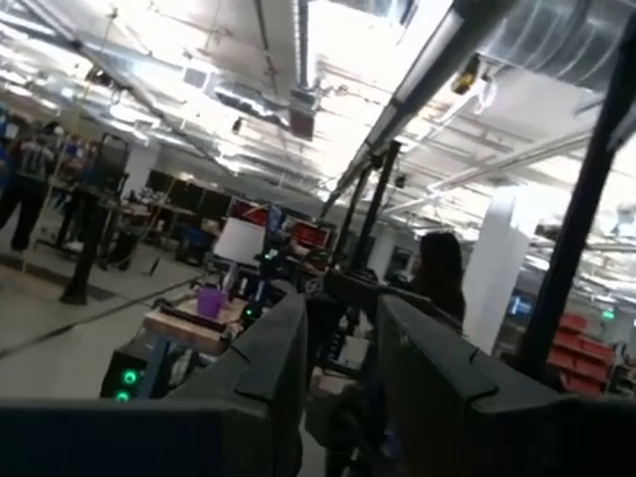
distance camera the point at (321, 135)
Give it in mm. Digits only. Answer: 5682
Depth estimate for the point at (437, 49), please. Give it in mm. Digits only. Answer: 1943
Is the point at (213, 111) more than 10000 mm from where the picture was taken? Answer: no
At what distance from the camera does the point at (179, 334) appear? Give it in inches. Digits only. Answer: 70.0
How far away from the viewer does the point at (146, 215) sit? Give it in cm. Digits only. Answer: 580.2
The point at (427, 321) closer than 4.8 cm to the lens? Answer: no
